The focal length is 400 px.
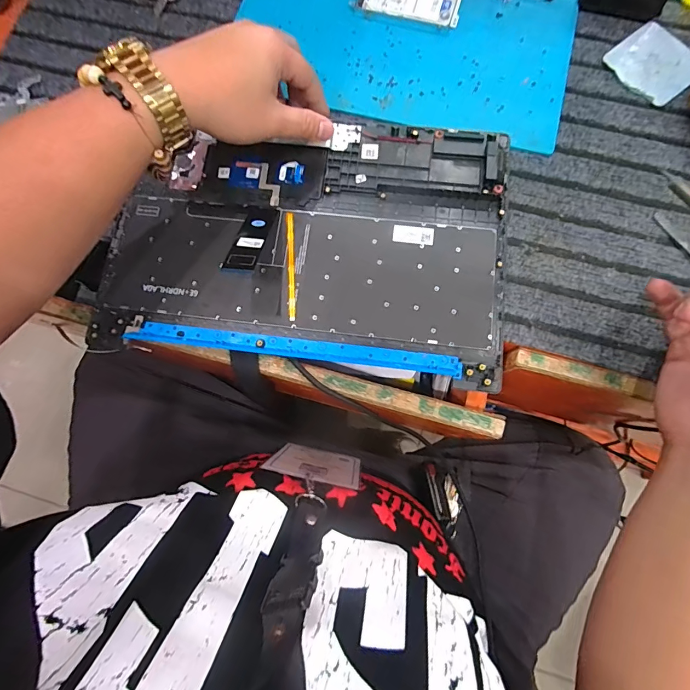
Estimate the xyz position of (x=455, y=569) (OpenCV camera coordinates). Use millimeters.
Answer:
(103, 207, 382)

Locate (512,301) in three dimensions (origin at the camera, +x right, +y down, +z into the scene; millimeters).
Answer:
(146, -39, 349)

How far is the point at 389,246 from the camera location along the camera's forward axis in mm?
358

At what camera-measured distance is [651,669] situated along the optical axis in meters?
0.273

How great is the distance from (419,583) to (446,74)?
46.3 cm

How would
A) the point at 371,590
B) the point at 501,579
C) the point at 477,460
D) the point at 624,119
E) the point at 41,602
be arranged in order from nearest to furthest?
the point at 41,602
the point at 371,590
the point at 624,119
the point at 501,579
the point at 477,460

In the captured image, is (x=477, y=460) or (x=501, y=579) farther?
(x=477, y=460)

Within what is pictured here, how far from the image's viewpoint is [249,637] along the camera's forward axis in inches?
9.82

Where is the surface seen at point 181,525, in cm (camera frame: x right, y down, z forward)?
(-12.0, 13.2, 30.3)

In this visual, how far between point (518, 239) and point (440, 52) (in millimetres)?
218

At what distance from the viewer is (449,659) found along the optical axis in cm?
25.9

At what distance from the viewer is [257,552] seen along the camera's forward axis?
0.321 metres

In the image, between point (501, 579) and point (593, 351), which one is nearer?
point (593, 351)

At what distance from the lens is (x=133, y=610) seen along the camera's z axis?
0.773 feet

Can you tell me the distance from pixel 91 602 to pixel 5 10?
632 millimetres

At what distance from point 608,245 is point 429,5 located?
1.018 feet

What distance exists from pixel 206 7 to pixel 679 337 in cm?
56.7

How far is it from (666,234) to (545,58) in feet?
0.701

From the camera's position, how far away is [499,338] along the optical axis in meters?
0.340

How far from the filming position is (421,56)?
405 millimetres

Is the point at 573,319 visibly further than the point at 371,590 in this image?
Yes

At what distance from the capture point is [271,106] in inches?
12.18

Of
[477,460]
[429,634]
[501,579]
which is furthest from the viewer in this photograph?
[477,460]
